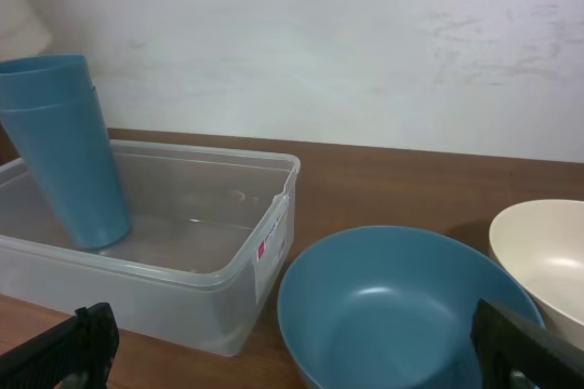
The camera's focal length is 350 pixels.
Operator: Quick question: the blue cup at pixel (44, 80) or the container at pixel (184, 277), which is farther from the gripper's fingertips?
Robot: The blue cup
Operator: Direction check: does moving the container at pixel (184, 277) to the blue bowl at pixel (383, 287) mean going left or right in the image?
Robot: Right
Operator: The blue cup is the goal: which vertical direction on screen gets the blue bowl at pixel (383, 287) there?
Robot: Up
